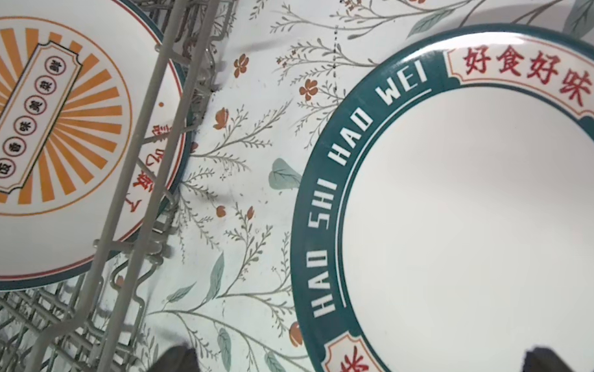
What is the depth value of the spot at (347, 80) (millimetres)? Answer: ~259 millimetres
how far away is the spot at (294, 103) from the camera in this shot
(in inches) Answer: ~11.2 inches
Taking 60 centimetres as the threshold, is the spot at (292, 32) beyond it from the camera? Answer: no
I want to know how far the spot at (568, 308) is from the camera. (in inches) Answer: ~6.4 inches
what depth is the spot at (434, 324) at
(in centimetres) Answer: ~19.6 centimetres
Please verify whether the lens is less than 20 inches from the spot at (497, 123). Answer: yes
